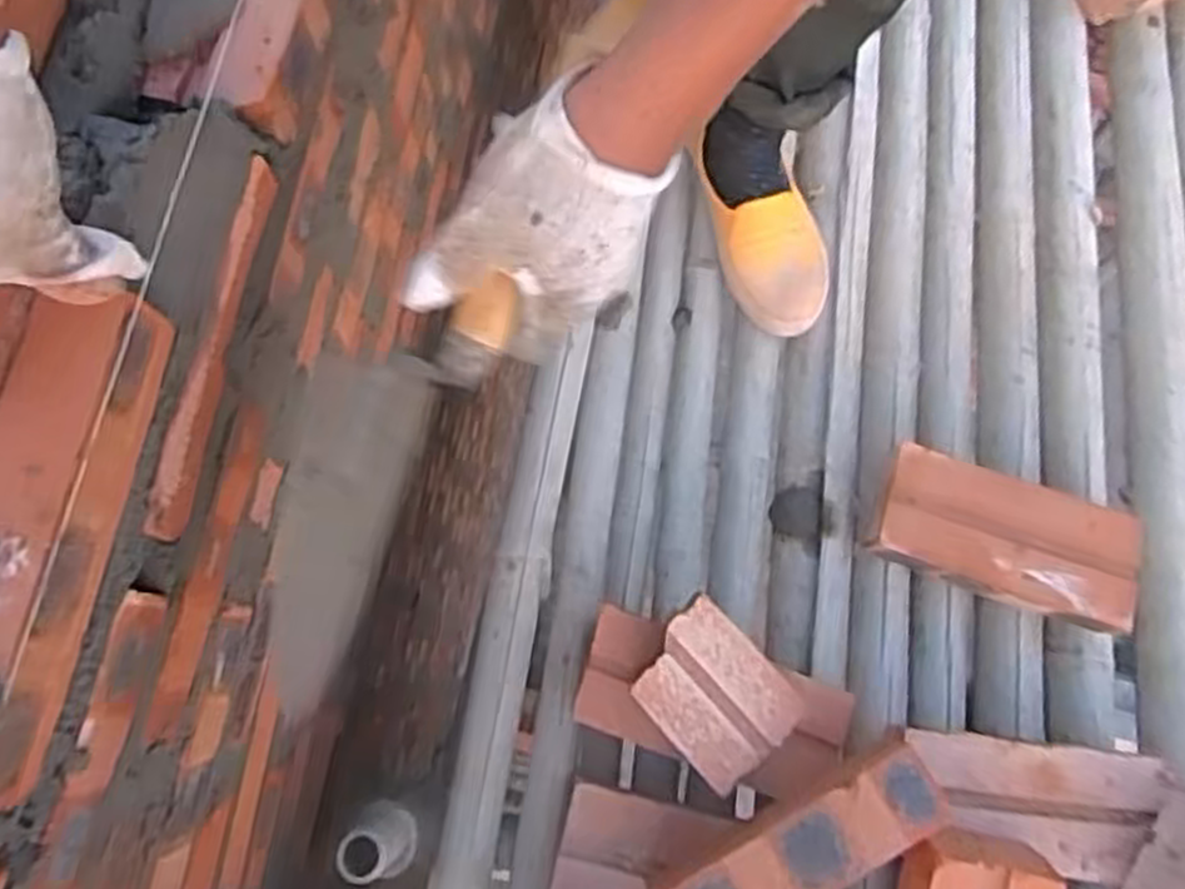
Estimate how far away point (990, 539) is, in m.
0.804
